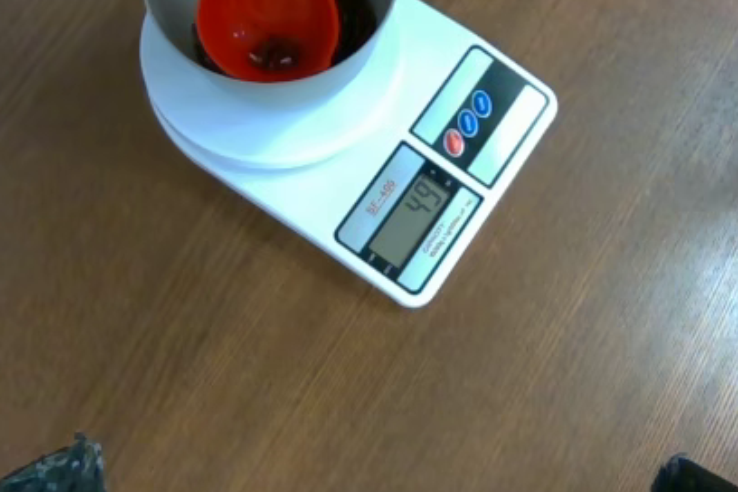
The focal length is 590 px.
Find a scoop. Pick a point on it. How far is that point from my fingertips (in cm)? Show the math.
Where the fingertips would meet: at (380, 485), depth ≈ 9.5 cm
Scoop: at (266, 13), depth ≈ 24.9 cm
Ahead = object depth - fingertip depth = 24.9 - 9.5 = 15.4 cm
Right of the fingertips ≈ -5.0 cm
Down from the fingertips ≈ -14.6 cm
Distance = sqrt(ahead^2 + right^2 + down^2) = sqrt(15.4^2 + (-5.0)^2 + (-14.6)^2) = 21.8 cm
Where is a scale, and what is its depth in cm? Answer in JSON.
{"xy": [378, 165], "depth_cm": 32.1}
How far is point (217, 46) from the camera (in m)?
0.25
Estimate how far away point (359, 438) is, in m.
0.31
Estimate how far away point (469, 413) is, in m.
0.32
